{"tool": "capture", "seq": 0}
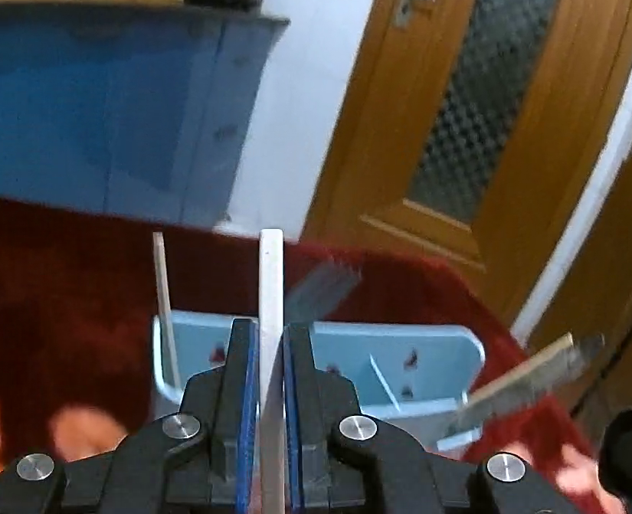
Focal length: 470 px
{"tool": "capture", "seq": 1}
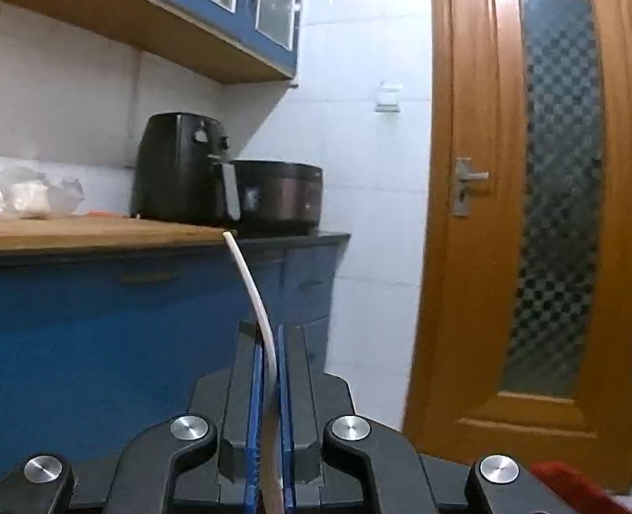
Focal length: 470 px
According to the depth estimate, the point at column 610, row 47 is 116.4 centimetres from the camera.
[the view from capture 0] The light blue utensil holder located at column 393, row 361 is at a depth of 28.5 centimetres.
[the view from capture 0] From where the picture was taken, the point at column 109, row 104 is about 81.5 centimetres away.
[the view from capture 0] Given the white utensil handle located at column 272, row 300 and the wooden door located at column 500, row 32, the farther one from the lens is the wooden door.
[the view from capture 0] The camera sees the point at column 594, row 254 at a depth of 124.9 centimetres.
